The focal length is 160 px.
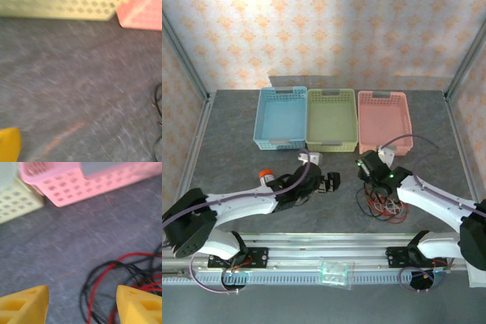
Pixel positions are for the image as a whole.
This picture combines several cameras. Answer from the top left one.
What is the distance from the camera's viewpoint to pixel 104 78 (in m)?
0.23

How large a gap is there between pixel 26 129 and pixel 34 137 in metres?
0.01

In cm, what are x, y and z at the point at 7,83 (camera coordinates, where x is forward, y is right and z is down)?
(18.3, -8.1, 0.3)

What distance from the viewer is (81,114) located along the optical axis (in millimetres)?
199

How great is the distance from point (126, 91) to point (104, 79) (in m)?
0.04

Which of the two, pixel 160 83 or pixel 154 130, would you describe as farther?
pixel 160 83

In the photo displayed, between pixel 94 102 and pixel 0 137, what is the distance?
5.53 inches

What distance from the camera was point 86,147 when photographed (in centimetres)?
18.9

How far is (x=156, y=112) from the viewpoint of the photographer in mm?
240

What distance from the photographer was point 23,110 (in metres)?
0.18

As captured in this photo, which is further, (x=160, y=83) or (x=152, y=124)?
(x=160, y=83)

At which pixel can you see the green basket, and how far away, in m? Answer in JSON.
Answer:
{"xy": [46, 2], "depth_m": 0.193}

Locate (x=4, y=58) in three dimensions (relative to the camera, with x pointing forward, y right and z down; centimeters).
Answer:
(19.1, -8.8, -2.6)

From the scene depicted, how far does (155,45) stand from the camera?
28.9cm

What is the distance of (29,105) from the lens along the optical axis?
0.18 m

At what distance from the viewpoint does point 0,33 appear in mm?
198

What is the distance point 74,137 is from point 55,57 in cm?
10.2

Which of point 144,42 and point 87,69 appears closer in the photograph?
point 87,69
